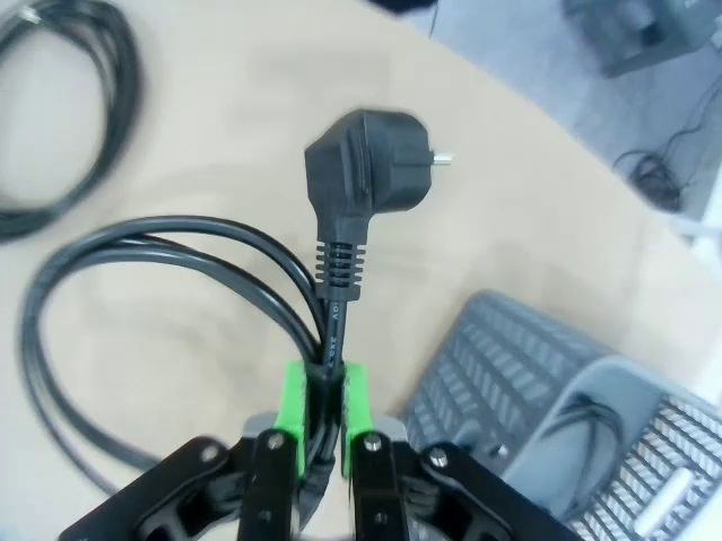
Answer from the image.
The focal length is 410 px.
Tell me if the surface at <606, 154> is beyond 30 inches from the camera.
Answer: Yes.
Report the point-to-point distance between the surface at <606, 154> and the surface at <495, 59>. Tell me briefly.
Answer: About 20 inches, straight-line.
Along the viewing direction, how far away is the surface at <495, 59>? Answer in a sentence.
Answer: It's about 42 inches away.
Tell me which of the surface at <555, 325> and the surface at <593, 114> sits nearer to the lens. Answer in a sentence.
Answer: Pretty sure it's the surface at <555, 325>.
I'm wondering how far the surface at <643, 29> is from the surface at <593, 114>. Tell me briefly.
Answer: roughly 17 inches
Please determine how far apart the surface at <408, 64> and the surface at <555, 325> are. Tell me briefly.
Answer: ~7 inches
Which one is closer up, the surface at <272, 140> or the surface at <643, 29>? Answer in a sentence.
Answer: It looks like the surface at <272, 140> is nearer.
